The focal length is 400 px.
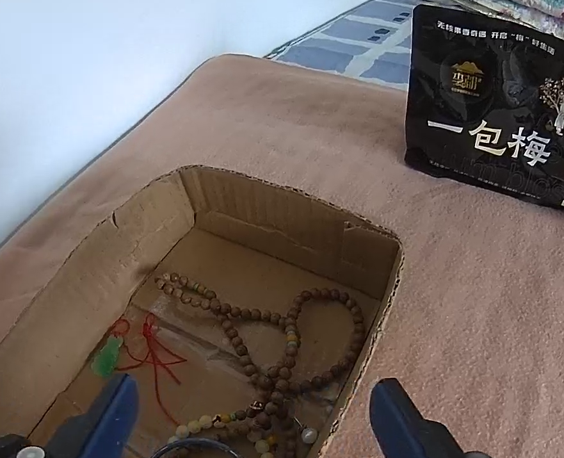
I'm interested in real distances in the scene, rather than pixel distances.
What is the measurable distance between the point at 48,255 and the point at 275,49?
1.650ft

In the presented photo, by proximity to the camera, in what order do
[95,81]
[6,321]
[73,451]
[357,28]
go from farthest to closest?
[357,28] → [95,81] → [6,321] → [73,451]

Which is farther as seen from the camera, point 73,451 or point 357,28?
point 357,28

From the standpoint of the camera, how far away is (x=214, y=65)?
49.2 cm

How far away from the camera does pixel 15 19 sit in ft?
0.878

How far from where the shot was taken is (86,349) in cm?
23.0

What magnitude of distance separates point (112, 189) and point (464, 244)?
319 millimetres

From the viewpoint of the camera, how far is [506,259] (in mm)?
269

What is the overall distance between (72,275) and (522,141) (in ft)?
1.165

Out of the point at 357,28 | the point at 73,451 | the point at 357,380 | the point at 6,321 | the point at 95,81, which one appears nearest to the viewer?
the point at 73,451

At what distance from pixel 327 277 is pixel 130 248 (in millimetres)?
135

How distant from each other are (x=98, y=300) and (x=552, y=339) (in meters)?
0.312

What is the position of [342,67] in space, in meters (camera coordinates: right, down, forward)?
(0.089, -0.233, 0.531)

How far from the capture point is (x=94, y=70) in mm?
370

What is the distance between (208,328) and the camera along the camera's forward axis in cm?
24.0

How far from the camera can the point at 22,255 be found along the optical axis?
1.009ft

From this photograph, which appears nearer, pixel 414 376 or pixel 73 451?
pixel 73 451

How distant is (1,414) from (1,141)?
26.1 centimetres

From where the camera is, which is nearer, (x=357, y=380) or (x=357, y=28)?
(x=357, y=380)

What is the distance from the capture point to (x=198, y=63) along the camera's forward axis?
496 millimetres

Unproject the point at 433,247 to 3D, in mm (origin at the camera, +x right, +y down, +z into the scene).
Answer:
(114, 12, 282)

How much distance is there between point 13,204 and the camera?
33.8 centimetres

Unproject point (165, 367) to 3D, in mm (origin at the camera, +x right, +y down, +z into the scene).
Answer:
(-71, 85, 224)
